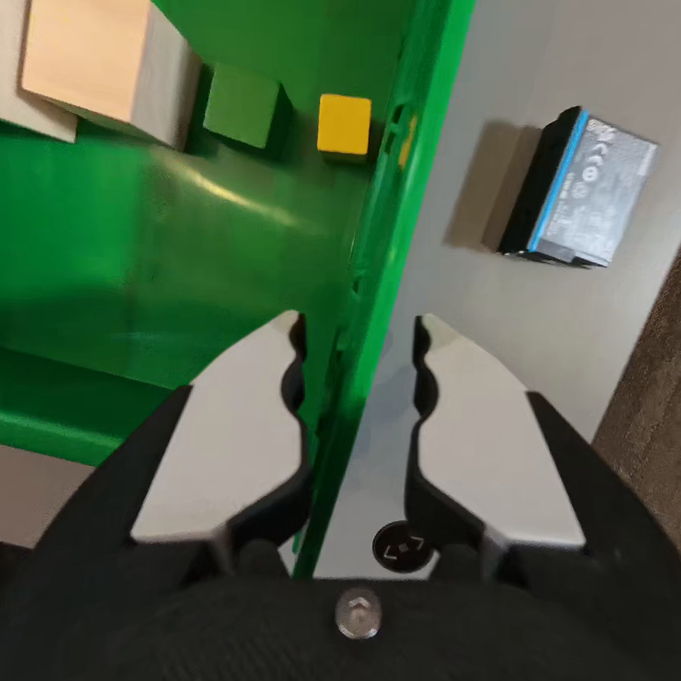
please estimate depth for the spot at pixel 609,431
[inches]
36.3 in, roughly.

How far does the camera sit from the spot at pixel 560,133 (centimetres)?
Depth: 15.2 cm.

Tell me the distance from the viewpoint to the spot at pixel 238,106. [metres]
Close to 0.152 m.

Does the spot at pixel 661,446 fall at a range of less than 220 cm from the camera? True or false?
True.

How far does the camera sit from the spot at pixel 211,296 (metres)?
0.197 m, roughly.

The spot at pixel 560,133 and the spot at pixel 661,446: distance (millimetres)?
approx 1091 mm

